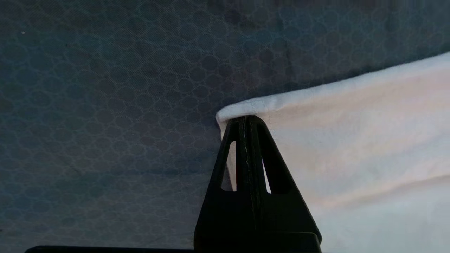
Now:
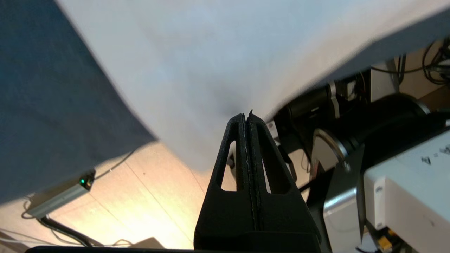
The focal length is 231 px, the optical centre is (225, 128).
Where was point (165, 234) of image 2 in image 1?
out of view
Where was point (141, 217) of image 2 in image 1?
out of view
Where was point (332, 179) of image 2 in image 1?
out of view
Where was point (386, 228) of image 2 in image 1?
out of view
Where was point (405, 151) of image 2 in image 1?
out of view
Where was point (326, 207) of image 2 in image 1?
out of view
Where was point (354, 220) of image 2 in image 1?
out of view
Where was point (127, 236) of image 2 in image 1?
out of view
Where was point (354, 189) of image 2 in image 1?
out of view
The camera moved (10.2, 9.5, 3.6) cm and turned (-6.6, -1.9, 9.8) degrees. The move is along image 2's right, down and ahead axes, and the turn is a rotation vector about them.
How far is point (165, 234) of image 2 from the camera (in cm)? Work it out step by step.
In image 1: out of view, so can't triangulate
Depth by eye ≈ 116.1 cm
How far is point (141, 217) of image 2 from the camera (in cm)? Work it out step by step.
In image 1: out of view, so can't triangulate
Depth by eye ≈ 103.9 cm
